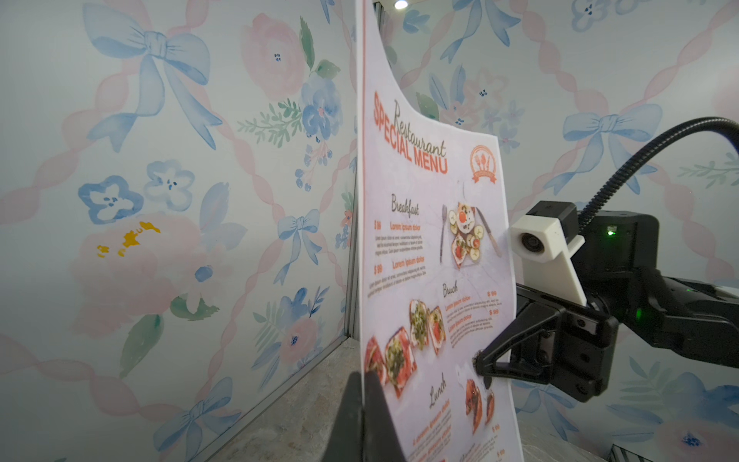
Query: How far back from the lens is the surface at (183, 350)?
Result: 456mm
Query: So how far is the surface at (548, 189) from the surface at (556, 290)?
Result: 461mm
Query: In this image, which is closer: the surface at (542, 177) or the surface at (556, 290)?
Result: the surface at (556, 290)
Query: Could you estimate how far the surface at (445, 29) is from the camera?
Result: 643mm
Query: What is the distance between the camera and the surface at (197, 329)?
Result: 472mm
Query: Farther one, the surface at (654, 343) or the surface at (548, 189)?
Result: the surface at (548, 189)
